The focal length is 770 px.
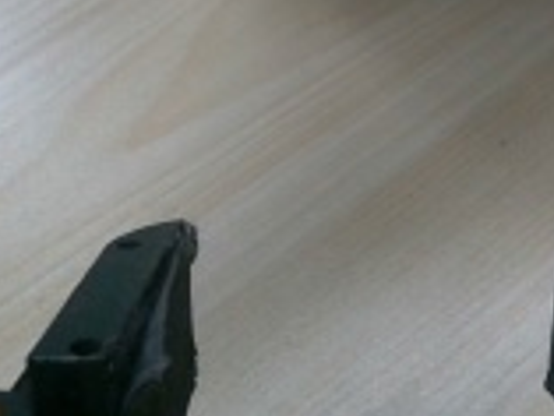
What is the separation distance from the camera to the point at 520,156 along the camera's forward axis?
0.550 ft

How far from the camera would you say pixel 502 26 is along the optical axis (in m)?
0.193

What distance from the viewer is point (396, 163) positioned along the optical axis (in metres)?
0.172

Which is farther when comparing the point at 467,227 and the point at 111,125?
the point at 111,125

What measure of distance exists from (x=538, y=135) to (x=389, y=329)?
2.32 inches

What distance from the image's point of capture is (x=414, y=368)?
0.142 metres

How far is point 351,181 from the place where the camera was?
0.561ft

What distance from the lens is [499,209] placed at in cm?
16.0

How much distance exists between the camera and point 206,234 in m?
0.168

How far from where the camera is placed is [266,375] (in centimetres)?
14.6

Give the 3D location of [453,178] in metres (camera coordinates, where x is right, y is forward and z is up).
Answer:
(0.039, 0.167, 0.007)

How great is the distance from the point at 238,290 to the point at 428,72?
0.074 m

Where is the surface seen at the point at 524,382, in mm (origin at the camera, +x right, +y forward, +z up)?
(45, 137, -32)

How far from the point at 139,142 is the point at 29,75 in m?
0.044

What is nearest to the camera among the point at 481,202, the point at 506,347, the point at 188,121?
the point at 506,347

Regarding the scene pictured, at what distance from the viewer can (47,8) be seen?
0.226 meters

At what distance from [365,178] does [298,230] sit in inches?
0.78

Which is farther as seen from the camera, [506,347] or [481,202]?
[481,202]

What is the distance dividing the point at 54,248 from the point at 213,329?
44 millimetres

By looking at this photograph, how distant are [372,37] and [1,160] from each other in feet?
0.323

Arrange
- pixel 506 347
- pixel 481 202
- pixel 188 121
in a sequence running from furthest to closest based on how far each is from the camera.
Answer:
pixel 188 121 → pixel 481 202 → pixel 506 347

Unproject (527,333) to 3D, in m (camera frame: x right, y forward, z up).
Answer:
(0.048, 0.143, -0.024)

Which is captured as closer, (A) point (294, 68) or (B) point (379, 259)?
(B) point (379, 259)
